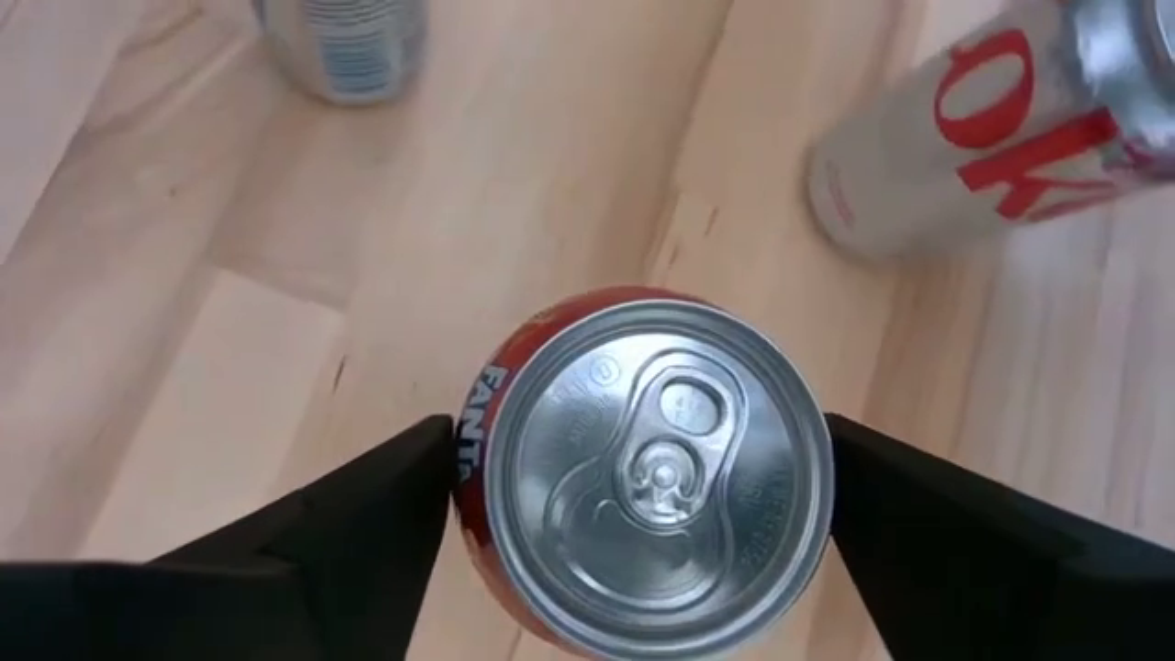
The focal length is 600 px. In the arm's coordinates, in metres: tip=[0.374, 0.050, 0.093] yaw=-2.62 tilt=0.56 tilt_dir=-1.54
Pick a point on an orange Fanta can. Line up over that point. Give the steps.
Orange Fanta can: at (641, 467)
Going straight down, the gripper lands at: (641, 434)
Offset right in the image ~ -0.008 m
Offset up in the image ~ -0.004 m
Image right, in the arm's axes = (cos(yaw), sin(yaw)) = (cos(-2.62), sin(-2.62)) = (-0.867, -0.498)
Image up, in the arm's axes = (-sin(yaw), cos(yaw)) = (0.498, -0.867)
Move = offset right * image right + offset up * image up = -0.008 * (-0.867, -0.498) + (-0.004) * (0.498, -0.867) = (0.005, 0.007) m
Goal = tip + move = (0.374, 0.050) + (0.005, 0.007) = (0.379, 0.057) m
Distance to move = sqrt(0.005**2 + 0.007**2) = 0.009 m
Lined up before moving (within 0.02 m)? 0.009 < 0.02, so yes
